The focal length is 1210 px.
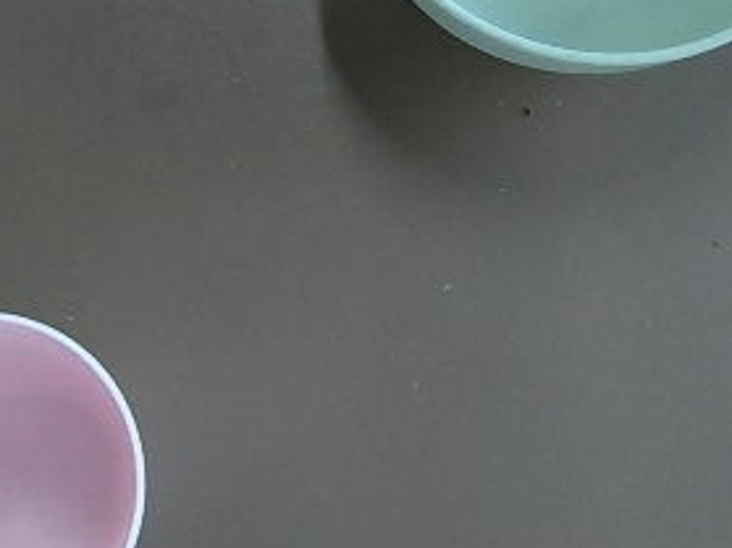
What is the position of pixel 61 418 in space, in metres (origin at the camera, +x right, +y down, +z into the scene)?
(-0.086, 0.041, 0.341)

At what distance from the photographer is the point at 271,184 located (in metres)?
0.361

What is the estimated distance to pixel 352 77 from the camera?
36.8cm

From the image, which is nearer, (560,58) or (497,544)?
(560,58)

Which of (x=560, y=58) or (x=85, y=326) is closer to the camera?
(x=560, y=58)

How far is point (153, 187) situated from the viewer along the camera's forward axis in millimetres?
357

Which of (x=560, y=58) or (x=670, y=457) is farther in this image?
(x=670, y=457)

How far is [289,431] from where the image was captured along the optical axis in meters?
0.352

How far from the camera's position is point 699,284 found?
369mm

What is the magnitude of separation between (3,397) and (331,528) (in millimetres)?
100

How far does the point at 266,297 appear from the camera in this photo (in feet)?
1.169

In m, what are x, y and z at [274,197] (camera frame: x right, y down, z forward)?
(-0.027, -0.023, 0.360)

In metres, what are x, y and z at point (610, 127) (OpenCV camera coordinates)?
(0.072, -0.044, 0.373)

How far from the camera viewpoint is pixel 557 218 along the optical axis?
36.8 cm

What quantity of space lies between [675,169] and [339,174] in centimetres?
9.8

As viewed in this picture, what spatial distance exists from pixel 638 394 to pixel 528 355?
32 mm

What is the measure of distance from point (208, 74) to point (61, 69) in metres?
0.045

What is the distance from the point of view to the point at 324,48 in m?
0.368

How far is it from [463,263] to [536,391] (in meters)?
0.042

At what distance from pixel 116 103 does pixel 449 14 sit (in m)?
0.108

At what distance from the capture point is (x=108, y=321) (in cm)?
35.1
